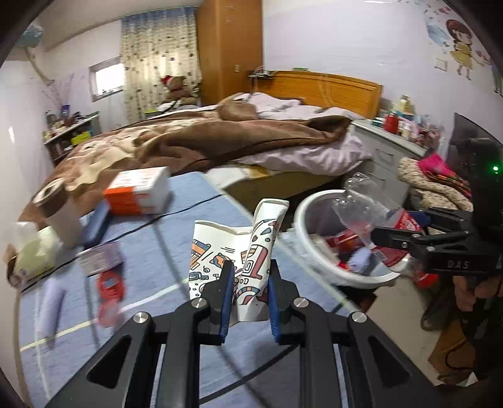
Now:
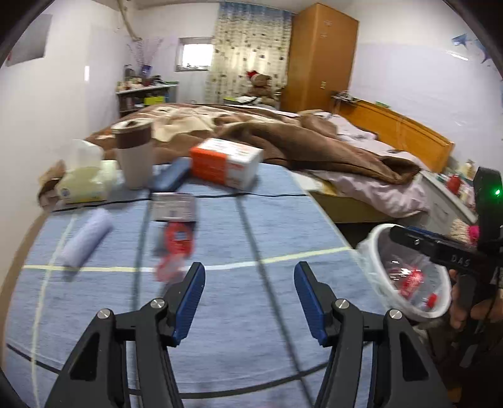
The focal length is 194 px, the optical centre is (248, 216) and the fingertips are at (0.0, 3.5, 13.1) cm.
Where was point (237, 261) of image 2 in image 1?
[163, 288]
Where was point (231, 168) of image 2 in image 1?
[140, 197]
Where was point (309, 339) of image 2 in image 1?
[244, 344]
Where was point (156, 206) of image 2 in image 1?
[82, 265]
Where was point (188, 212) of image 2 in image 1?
[106, 261]
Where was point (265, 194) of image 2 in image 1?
[180, 209]
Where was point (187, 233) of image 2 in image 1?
[116, 277]
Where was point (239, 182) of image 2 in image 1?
[152, 207]
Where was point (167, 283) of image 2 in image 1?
[115, 327]
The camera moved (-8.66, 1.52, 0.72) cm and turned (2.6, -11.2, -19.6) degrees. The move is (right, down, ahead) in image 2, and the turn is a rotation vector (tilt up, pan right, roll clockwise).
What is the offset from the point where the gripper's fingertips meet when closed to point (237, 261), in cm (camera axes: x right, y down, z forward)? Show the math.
In image 1: (163, 288)
Lens distortion: too large to triangulate
Estimated depth ≈ 24.8 cm
Right of the camera = (x - centre x) · depth / focal length = (237 - 248) · 24.8 / 194 = -1.4 cm
Down from the camera = (y - centre y) · depth / focal length = (261 - 216) · 24.8 / 194 = 5.8 cm
Offset = (right, down, depth) - fingertips = (-1.4, 5.8, 24.8) - (0.0, 3.5, 13.1) = (-1.4, 2.3, 11.7) cm
If I closed now, would that point be between the fingertips? no
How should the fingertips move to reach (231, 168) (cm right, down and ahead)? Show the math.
In image 1: (140, 197)
Lens distortion: too large to triangulate
Estimated depth ≈ 35.8 cm
Right of the camera ≈ -3.3 cm
Down from the camera ≈ -9.2 cm
Offset = (right, down, depth) - fingertips = (-3.3, -9.2, 35.8) - (0.0, 3.5, 13.1) = (-3.3, -12.7, 22.7) cm
If I closed now, would that point be between the fingertips? no
